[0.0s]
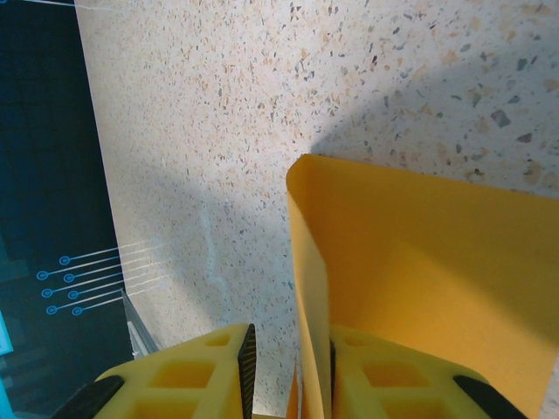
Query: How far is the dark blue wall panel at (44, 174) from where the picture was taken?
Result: 58.3 centimeters
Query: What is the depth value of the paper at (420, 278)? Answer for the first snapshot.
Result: 11.3 centimeters
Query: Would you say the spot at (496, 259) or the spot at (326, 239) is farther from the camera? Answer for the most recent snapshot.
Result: the spot at (326, 239)
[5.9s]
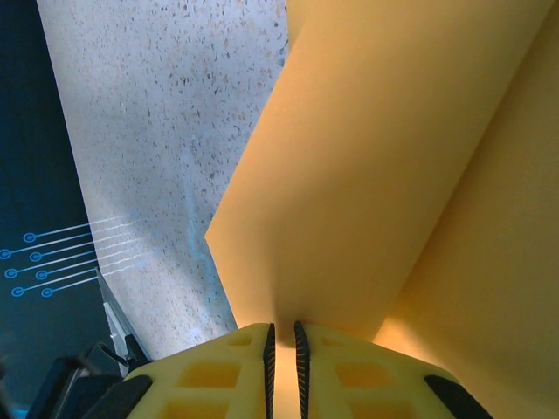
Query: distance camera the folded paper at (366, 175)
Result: 7.9 centimeters
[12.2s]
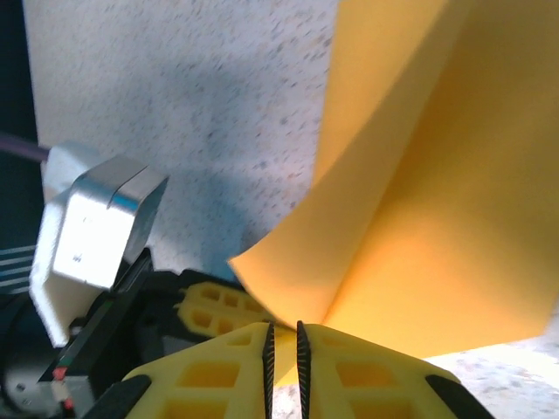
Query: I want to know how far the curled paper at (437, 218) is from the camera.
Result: 12.4 centimeters
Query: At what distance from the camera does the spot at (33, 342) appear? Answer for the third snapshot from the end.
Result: 64.2 centimeters
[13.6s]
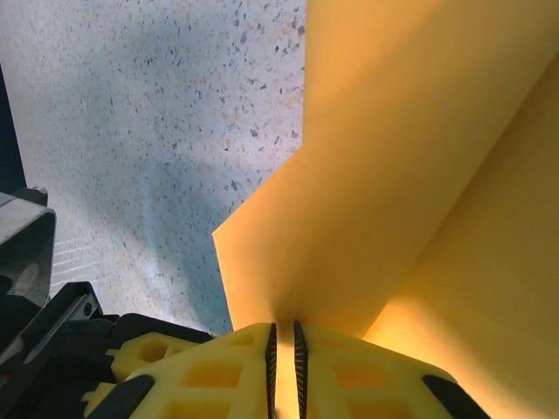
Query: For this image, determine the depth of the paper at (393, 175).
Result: 9.9 centimeters
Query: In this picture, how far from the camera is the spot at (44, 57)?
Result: 32.2 centimeters
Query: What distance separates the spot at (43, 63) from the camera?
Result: 32.9 centimeters
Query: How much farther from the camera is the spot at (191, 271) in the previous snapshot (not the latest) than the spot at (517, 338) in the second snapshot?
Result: 11.0 centimeters
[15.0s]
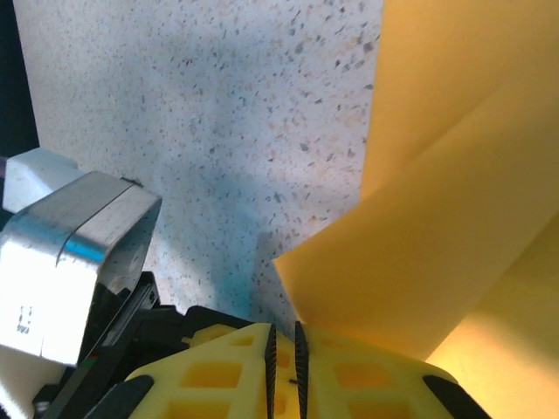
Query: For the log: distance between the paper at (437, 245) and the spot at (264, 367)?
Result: 5.2 centimeters
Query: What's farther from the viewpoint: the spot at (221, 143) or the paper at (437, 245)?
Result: the spot at (221, 143)
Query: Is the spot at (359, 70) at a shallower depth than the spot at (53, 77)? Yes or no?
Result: yes
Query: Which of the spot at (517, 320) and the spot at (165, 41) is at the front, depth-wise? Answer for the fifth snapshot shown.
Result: the spot at (517, 320)
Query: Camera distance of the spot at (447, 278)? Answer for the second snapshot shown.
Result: 8.3 centimeters
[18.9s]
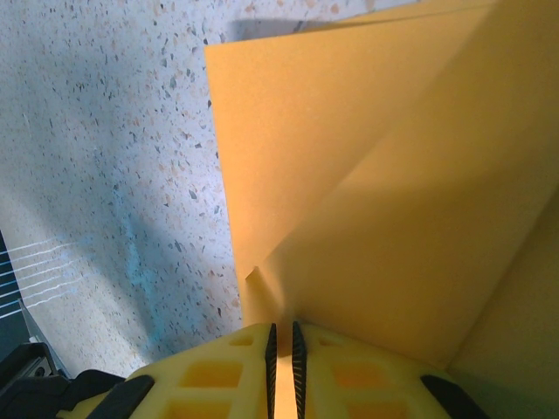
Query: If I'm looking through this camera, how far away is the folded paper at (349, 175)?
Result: 6.7 centimeters
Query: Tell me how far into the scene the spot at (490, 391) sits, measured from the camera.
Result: 5.8 centimeters
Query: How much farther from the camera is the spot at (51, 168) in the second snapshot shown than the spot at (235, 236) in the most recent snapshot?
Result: 46.2 centimeters
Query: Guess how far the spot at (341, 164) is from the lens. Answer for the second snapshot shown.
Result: 8.0 centimeters
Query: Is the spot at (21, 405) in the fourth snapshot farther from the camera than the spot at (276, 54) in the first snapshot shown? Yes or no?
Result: no
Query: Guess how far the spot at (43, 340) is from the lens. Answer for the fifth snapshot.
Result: 9.9 centimeters
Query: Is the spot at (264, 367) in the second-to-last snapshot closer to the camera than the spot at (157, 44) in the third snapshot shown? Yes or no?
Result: yes
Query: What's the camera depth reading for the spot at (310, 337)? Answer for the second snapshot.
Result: 7.8 centimeters
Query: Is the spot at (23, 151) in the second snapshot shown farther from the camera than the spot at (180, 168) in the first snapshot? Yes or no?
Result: yes
